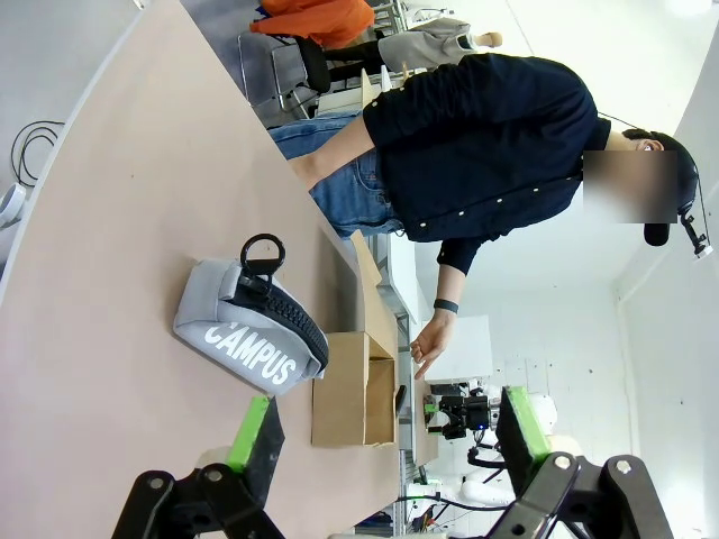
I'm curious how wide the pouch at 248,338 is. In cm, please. 10.8 cm
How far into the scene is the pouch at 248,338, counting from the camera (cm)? 40.3 cm
